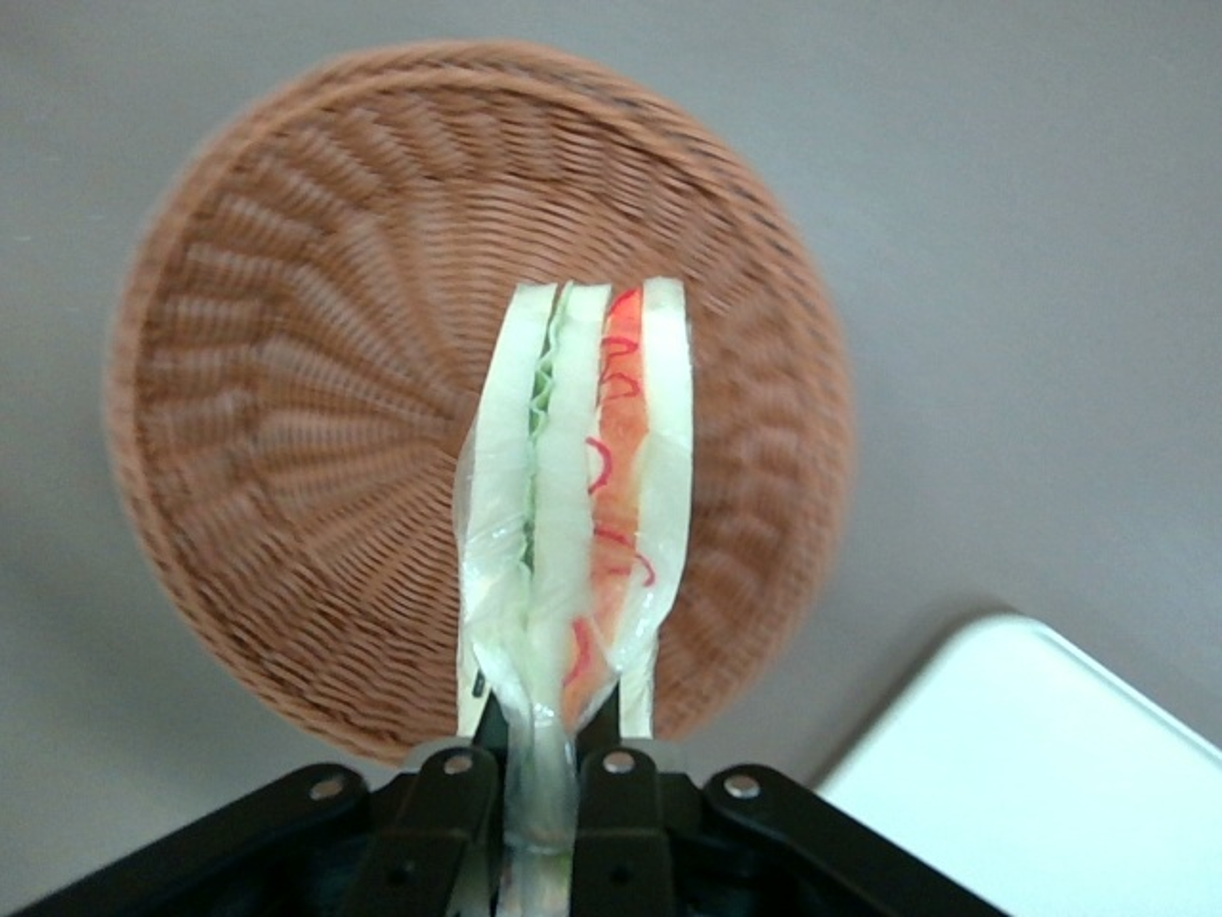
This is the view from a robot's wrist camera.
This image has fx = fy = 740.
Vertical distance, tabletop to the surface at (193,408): 3.4 centimeters
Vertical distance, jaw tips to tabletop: 18.6 centimeters
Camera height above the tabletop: 33.5 centimeters
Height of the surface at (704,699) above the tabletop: 5.6 centimeters
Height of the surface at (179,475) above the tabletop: 4.2 centimeters
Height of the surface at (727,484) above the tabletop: 1.7 centimeters
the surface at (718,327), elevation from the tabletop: 1.7 centimeters
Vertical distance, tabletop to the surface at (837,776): 0.0 centimeters
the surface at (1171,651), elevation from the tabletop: 0.0 centimeters
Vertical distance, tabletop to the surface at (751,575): 4.3 centimeters
